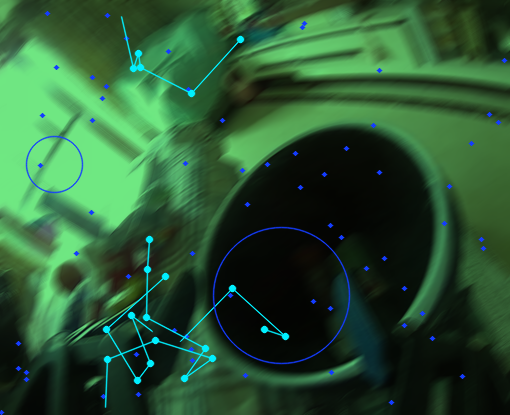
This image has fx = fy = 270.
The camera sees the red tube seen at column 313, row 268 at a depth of 27 cm.
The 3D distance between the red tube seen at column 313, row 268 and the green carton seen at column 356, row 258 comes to 6 cm.
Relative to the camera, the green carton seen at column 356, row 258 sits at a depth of 29 cm.
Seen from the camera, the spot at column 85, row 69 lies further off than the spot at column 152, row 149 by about 110 cm.
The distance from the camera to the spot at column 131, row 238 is 35 cm.
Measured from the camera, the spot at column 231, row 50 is 148 cm away.
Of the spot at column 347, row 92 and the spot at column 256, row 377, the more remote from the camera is the spot at column 347, row 92.
